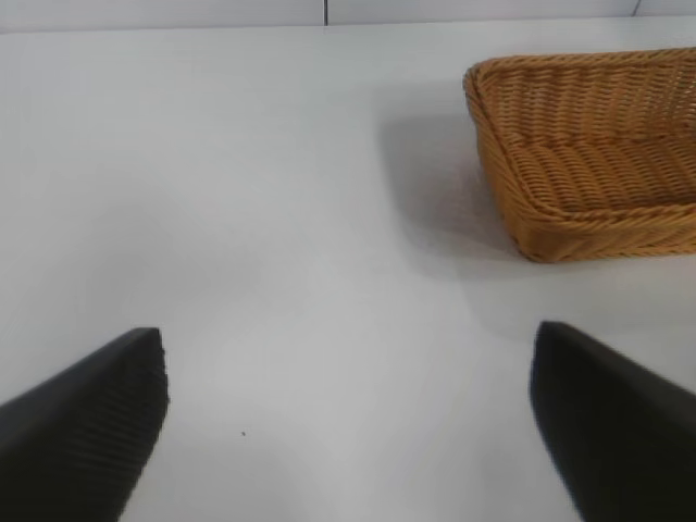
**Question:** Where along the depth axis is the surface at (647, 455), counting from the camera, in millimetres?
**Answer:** The camera is 76 millimetres from the surface at (647, 455).

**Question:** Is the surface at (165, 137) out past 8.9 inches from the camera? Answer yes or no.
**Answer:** yes

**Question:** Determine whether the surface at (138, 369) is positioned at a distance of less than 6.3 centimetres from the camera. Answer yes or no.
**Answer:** no

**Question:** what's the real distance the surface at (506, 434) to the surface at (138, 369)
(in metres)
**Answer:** About 0.31 metres, straight-line.

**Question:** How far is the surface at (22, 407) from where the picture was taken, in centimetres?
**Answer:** It's roughly 8 centimetres from the lens.

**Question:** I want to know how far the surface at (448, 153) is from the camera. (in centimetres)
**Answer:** 54 centimetres from the camera.

